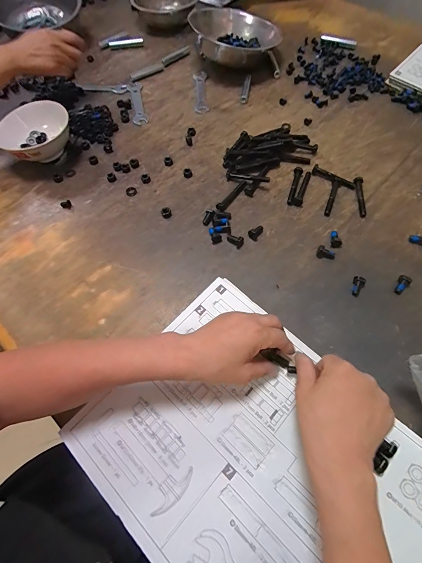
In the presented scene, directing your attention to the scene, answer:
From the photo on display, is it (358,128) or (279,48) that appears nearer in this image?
(358,128)

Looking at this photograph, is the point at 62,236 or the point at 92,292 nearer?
the point at 92,292

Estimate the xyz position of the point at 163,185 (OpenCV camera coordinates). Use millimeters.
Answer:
(-89, -180, 554)

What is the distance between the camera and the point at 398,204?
0.518m

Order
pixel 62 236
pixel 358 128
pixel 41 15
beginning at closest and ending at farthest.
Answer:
1. pixel 62 236
2. pixel 358 128
3. pixel 41 15

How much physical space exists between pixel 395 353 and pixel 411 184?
0.333m

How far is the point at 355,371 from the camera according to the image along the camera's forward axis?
0.286 meters

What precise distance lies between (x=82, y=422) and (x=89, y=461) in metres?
0.043

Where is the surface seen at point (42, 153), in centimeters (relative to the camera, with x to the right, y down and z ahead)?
(-30.8, -23.4, 53.6)

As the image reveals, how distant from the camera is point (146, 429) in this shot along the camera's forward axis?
0.345 meters

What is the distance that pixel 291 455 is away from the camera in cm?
32.9

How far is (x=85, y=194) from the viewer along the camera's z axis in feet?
1.782

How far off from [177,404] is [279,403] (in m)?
0.123

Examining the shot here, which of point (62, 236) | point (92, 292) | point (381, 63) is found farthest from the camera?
point (381, 63)

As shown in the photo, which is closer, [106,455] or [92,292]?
[106,455]

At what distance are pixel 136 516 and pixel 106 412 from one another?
110mm

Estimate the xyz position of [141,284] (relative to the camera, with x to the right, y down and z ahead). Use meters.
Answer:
(-0.107, 0.004, 0.455)

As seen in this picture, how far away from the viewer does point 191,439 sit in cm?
33.9

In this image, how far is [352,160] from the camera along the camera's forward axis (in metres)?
0.575

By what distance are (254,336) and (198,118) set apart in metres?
0.544

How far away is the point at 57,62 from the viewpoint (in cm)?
61.8

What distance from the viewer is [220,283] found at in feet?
1.407

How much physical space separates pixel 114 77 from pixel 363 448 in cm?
92.8
